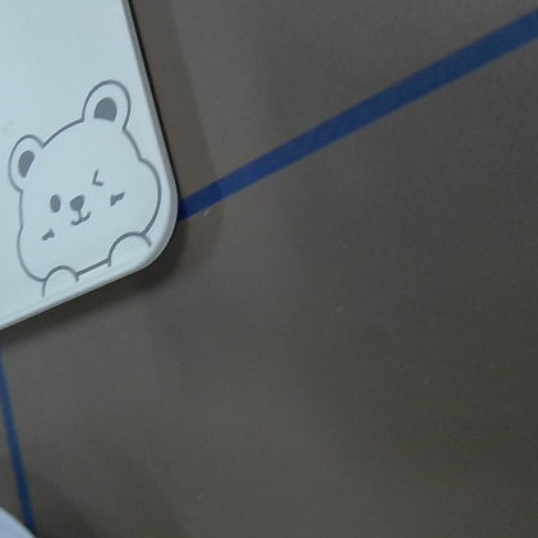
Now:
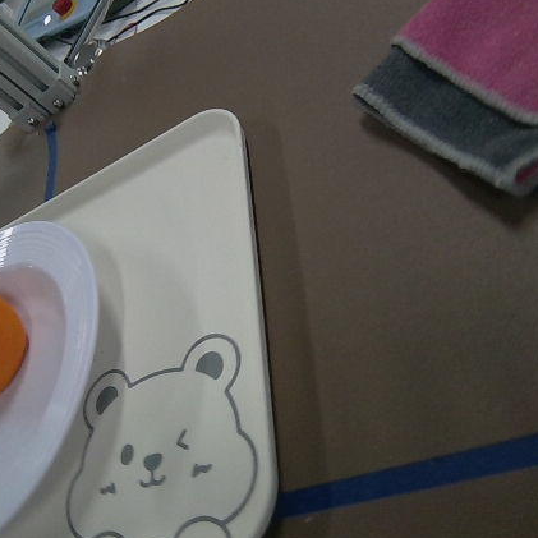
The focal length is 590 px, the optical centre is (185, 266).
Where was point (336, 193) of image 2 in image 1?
out of view
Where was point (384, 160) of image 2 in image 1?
out of view
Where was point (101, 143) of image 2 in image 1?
out of view
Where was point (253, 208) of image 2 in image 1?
out of view
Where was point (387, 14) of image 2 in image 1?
out of view
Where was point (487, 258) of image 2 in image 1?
out of view
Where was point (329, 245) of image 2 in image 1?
out of view
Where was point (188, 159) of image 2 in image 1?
out of view
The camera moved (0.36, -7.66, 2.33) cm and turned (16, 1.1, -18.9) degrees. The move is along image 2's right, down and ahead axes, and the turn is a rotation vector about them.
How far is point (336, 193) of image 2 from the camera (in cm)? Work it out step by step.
Match in image 1: out of view, so can't triangulate
Depth: about 29.8 cm
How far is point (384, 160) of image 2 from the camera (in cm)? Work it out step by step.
Match in image 1: out of view, so can't triangulate
Depth: about 29.0 cm
